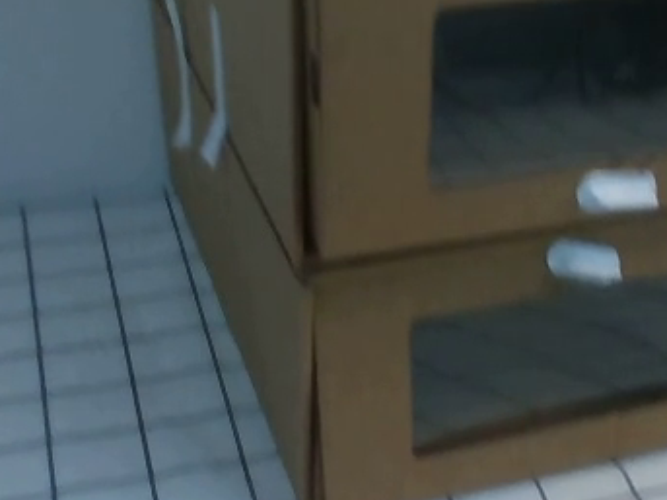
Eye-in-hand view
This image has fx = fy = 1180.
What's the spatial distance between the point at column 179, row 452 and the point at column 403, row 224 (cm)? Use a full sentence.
Taking depth into account, the point at column 179, row 452 and the point at column 403, row 224 are 20.8 centimetres apart.

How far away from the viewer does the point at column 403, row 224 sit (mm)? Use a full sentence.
The distance from the camera to the point at column 403, row 224 is 487 millimetres.

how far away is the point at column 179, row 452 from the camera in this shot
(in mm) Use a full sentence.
From where the picture was taken, the point at column 179, row 452 is about 620 millimetres away.

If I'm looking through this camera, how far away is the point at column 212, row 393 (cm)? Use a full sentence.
The estimated depth of the point at column 212, row 393 from the camera is 65.9 centimetres.

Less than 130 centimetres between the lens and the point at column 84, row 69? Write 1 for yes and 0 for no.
1

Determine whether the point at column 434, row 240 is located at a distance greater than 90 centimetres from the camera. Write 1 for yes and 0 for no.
0

